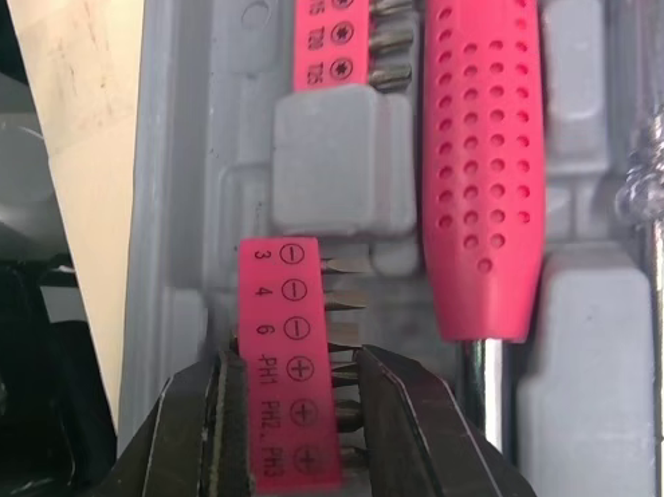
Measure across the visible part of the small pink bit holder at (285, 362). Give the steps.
Real size ≈ 4.8 cm
Opposite edges: (273, 238), (298, 491)
Size in pixels = √((298 - 273)² + (491 - 238)²) = 254 px
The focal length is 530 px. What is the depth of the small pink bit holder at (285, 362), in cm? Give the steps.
Distance = focal length · real size / size in pixels = 530 · 4.8 / 254 = 10.0 cm
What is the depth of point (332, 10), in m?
0.11
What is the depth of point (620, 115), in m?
0.10
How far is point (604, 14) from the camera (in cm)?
10.3
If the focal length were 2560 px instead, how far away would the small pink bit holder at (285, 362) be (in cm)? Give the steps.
Distance = focal length · real size / size in pixels = 2560 · 4.8 / 254 = 48.4 cm
